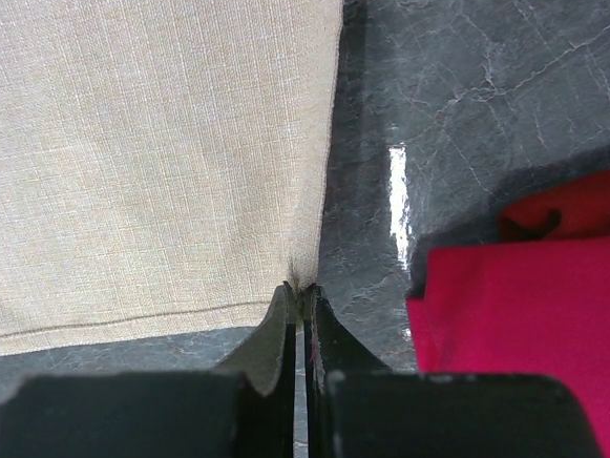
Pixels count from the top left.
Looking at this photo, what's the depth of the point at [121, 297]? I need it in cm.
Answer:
17.9 cm
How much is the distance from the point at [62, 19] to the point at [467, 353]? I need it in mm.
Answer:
185 mm
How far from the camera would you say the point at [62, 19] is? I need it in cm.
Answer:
14.7 cm
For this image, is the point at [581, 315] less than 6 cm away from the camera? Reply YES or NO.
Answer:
NO
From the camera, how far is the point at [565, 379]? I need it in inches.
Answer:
5.2 in
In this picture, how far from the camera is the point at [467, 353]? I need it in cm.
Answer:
13.9 cm
